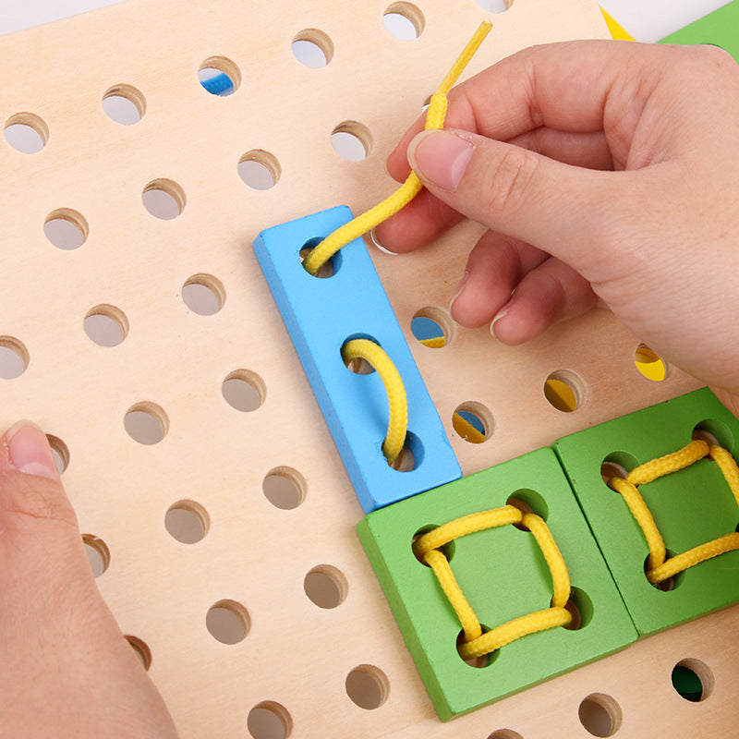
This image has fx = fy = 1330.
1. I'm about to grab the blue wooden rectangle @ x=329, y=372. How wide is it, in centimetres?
Somewhere near 2.9 centimetres.
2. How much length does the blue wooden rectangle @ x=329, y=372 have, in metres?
0.083 metres.
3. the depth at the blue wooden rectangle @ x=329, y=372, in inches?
It's about 14.4 inches away.
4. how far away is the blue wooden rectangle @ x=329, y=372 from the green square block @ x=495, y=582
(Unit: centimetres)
Best guess: 7.3 centimetres.
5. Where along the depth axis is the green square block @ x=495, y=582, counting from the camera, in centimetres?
I'd estimate 36.2 centimetres.
